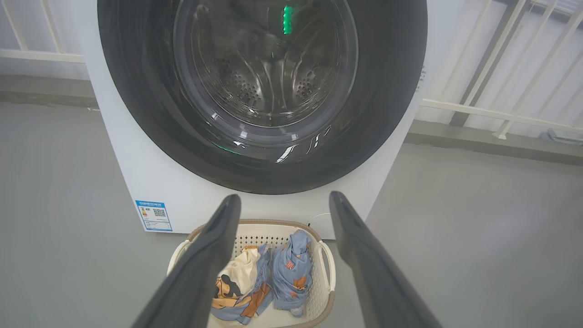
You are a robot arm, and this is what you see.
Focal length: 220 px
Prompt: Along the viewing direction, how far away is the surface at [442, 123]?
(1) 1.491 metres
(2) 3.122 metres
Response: 1

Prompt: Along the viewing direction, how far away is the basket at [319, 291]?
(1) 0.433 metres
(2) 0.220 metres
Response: 1

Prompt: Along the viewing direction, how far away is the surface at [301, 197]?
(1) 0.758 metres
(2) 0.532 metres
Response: 2

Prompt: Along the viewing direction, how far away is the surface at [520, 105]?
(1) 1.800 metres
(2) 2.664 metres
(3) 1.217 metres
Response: 3

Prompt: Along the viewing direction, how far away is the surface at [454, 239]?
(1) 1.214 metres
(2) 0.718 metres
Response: 2

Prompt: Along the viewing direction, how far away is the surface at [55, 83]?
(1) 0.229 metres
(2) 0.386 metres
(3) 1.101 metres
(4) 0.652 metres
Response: 3

